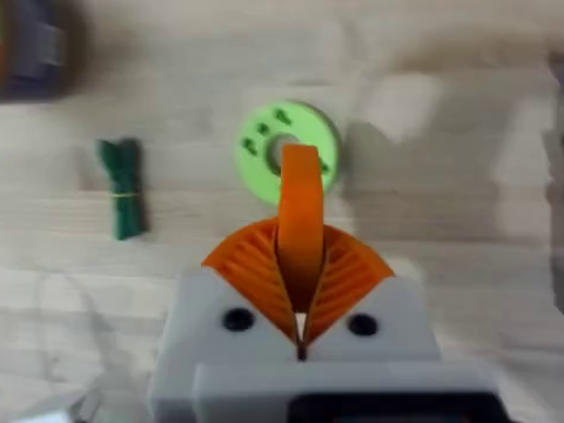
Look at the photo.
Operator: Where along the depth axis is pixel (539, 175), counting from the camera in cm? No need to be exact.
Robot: 33cm
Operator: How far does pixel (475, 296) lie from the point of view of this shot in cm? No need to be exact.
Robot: 36cm
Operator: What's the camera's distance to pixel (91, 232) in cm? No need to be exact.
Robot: 46cm
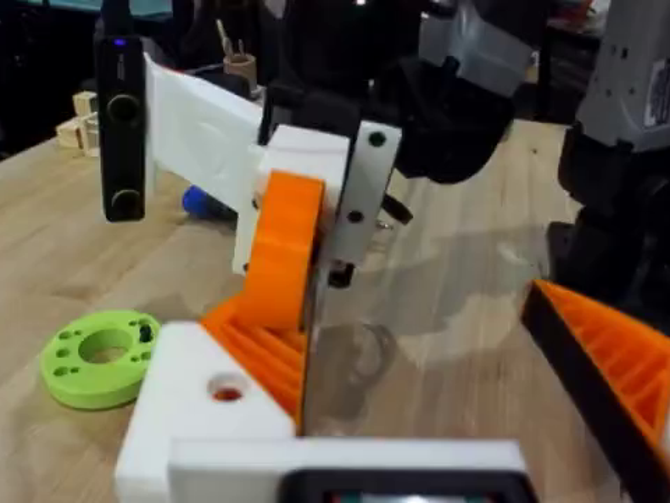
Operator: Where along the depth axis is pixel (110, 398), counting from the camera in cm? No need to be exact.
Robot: 33cm
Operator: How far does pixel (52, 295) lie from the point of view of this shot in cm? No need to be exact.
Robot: 43cm
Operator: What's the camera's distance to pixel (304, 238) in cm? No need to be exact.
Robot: 16cm
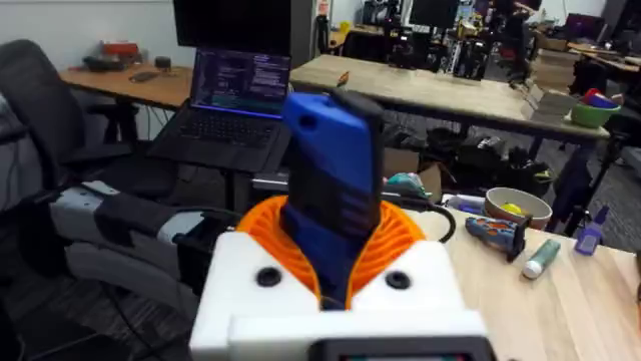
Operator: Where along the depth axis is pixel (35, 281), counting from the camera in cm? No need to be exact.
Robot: 161cm
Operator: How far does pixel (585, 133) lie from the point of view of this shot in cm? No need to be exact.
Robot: 180cm
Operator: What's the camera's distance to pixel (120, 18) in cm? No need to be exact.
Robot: 219cm
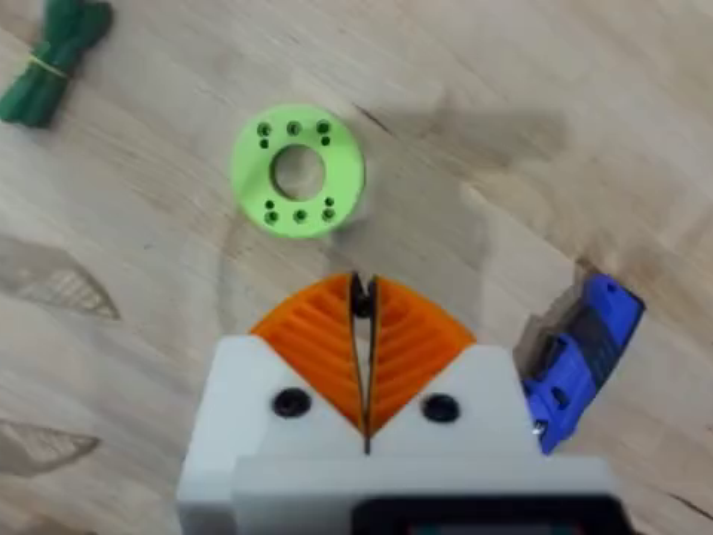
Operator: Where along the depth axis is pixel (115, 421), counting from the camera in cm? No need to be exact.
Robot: 41cm
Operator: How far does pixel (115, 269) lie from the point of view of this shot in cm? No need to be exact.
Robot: 39cm
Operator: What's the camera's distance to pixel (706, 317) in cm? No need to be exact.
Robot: 41cm
